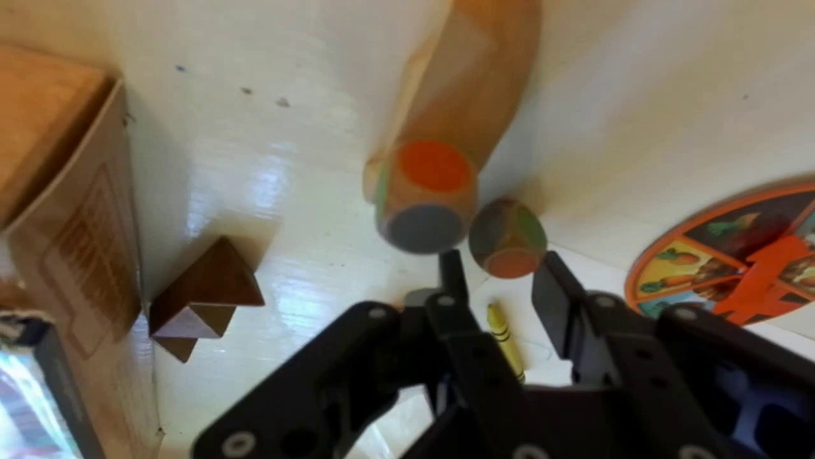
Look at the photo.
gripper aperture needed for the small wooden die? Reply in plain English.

Close to 25 mm.

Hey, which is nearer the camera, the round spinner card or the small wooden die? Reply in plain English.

The small wooden die is closer to the camera.

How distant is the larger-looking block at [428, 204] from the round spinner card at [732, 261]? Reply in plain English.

roughly 143 mm

